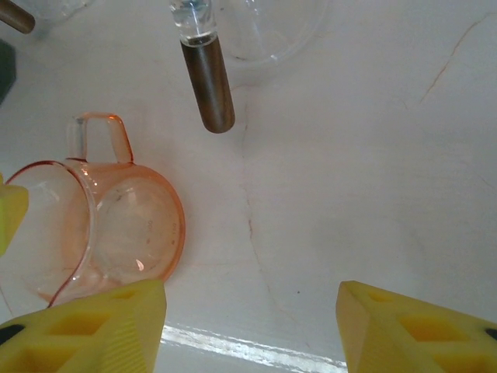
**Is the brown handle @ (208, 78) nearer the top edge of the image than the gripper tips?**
yes

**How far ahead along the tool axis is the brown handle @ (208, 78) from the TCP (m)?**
0.109 m

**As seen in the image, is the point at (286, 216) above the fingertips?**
yes

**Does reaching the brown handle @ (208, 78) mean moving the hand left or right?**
left

